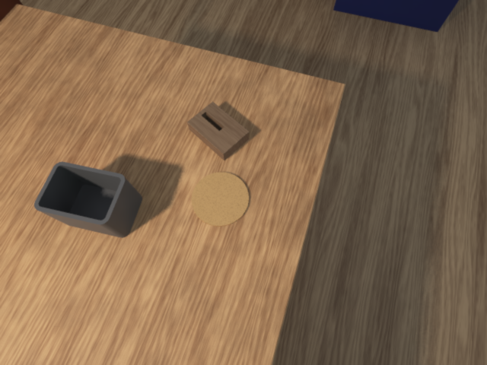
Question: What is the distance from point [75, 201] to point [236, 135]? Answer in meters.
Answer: 0.290

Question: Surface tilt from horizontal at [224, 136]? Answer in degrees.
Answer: 0

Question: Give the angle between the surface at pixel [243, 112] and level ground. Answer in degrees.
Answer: 0

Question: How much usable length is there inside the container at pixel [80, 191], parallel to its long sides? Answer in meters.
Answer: 0.101

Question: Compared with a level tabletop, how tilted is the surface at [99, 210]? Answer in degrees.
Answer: 0

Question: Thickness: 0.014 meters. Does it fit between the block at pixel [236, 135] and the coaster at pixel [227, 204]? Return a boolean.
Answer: true

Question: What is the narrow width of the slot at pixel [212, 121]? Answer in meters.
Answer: 0.012

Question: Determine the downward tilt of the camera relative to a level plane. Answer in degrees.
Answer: 67

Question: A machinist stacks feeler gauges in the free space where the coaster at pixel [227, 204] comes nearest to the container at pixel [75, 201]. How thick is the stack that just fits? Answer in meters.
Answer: 0.083

